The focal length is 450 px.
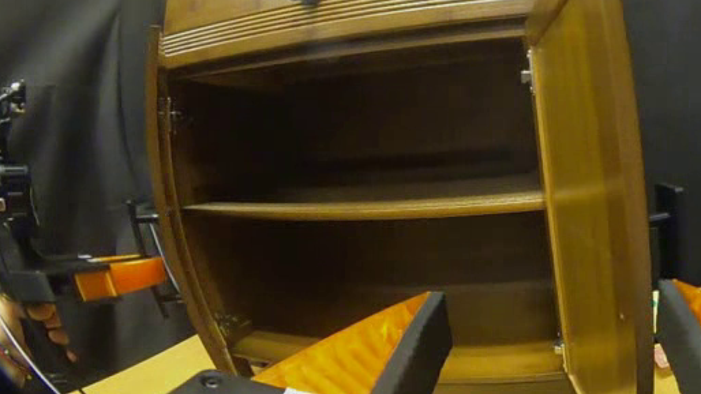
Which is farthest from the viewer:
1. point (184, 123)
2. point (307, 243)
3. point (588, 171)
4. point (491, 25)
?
point (307, 243)

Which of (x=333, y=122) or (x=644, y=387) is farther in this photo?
(x=333, y=122)

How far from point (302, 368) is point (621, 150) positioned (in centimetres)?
17.0

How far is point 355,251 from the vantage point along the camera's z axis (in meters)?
0.841

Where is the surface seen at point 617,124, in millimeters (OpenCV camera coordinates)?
(121, -35, 170)

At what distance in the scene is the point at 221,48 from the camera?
54.0cm

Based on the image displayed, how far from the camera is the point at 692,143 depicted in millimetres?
648

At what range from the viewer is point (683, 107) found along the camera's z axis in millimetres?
648

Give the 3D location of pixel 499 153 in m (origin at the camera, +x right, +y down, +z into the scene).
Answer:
(0.246, -0.081, 0.690)

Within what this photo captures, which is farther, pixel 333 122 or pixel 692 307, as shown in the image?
pixel 333 122

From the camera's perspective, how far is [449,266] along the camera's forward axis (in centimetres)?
78.0

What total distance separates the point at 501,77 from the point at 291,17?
37.1 centimetres

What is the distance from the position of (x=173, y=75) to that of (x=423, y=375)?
1.992 feet

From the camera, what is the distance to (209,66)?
565mm

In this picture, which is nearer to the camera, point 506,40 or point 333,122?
point 506,40

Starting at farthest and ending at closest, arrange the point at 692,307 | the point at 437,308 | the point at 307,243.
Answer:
the point at 307,243 → the point at 437,308 → the point at 692,307

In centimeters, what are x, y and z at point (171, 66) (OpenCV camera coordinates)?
(-27.8, -18.6, 58.3)

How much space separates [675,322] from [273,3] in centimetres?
55.3

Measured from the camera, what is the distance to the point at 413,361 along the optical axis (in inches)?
4.63

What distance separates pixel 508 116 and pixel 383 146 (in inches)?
8.92

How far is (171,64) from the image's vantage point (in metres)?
0.582

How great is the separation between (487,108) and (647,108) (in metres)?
0.338

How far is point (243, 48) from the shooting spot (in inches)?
20.67
